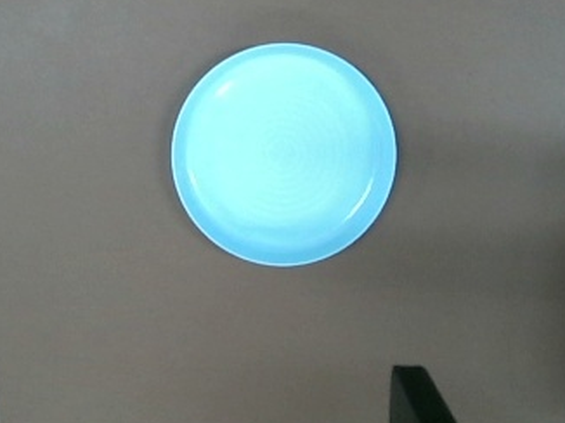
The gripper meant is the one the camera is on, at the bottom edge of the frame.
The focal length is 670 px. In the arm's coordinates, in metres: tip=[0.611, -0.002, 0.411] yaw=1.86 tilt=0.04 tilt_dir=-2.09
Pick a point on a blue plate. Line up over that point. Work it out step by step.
Blue plate: pixel (285, 156)
Going straight down, the gripper lands at: (235, 192)
Gap right in the image ≈ 0.042 m
Gap up in the image ≈ 0.030 m
Image right, in the arm's axes = (cos(yaw), sin(yaw)) = (cos(1.86), sin(1.86)) = (-0.285, 0.958)
Image up, in the arm's axes = (-sin(yaw), cos(yaw)) = (-0.958, -0.285)
Move = gap right × image right + gap up × image up = 0.042 × (-0.285, 0.958) + 0.030 × (-0.958, -0.285) = (-0.041, 0.032) m
Goal = tip + move = (0.611, -0.002) + (-0.041, 0.032) = (0.570, 0.030) m
Distance to move = √((-0.041)² + 0.032²) = 0.052 m
Lined up before moving (within 0.02 m)? 0.052 ≥ 0.02, so no
